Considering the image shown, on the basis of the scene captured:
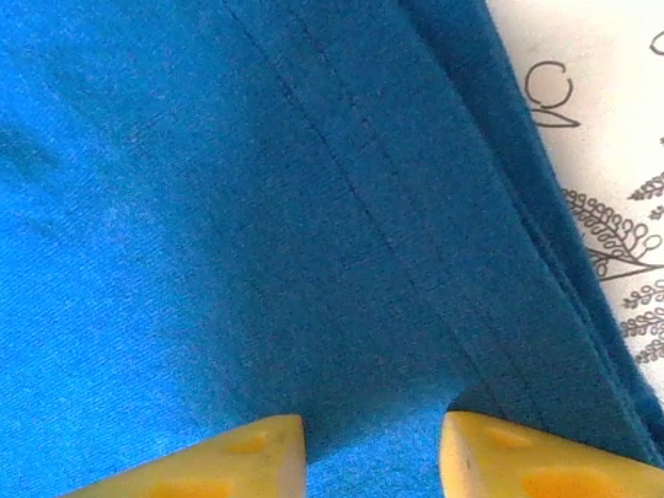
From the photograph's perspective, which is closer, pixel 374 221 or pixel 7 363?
pixel 374 221

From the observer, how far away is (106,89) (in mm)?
82

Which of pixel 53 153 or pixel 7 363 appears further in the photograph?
pixel 7 363

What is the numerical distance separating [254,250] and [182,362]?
26 mm

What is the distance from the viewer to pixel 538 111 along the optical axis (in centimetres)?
7.1

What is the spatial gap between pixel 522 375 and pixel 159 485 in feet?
0.167

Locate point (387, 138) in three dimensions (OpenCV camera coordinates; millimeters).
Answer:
(7, -15, 75)

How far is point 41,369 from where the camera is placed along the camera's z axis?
107 mm

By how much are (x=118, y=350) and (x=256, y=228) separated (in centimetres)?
3.6

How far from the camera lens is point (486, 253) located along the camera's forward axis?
77 mm

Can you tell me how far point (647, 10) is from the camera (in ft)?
0.207

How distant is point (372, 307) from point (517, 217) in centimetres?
2.5

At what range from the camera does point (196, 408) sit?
101mm

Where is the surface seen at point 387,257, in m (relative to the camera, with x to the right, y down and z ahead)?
(0.008, 0.001, 0.081)

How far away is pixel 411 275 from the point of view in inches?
3.20

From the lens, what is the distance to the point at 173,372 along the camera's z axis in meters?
0.099

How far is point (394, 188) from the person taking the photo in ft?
0.253

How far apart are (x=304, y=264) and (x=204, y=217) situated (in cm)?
1.7

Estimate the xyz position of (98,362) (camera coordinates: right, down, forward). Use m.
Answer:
(-0.041, 0.020, 0.103)

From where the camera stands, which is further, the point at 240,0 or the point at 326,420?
the point at 326,420
